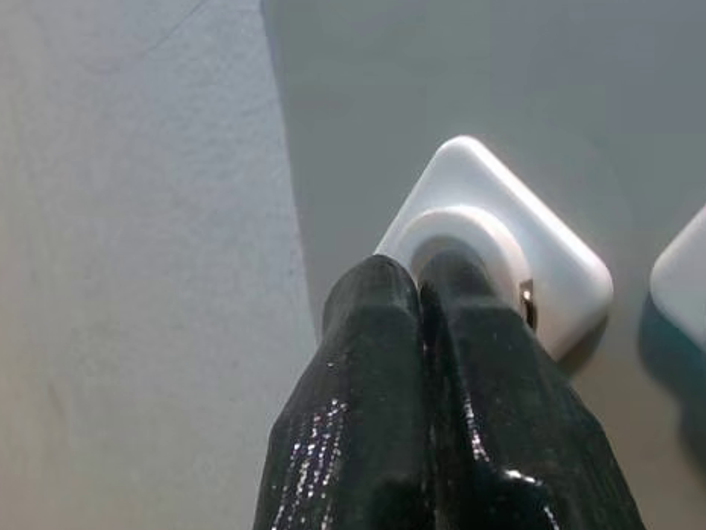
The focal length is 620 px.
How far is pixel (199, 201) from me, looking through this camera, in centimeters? Its depth is about 19.9 centimeters.
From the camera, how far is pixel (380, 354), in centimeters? 6.8 centimeters.
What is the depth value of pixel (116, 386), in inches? It's roughly 11.2 inches from the lens.
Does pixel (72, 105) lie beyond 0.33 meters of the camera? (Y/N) N
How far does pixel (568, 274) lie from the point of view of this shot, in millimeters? It's 98 millimeters away.
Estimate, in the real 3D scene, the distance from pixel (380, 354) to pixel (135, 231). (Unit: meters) I get 0.191 meters.
